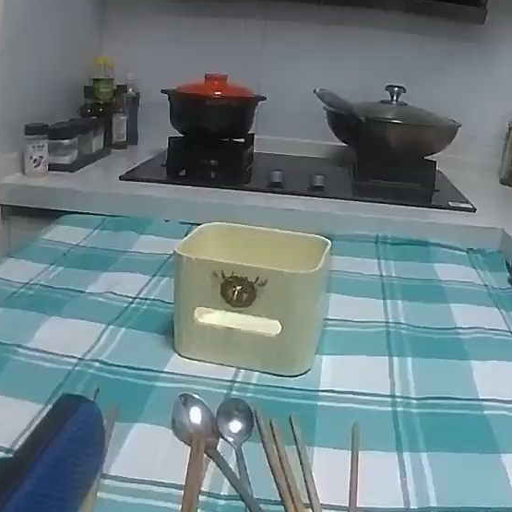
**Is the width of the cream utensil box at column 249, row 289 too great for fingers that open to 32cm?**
No

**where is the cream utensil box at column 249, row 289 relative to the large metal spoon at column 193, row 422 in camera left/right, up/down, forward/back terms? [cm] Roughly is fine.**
right 4, up 11 and forward 10

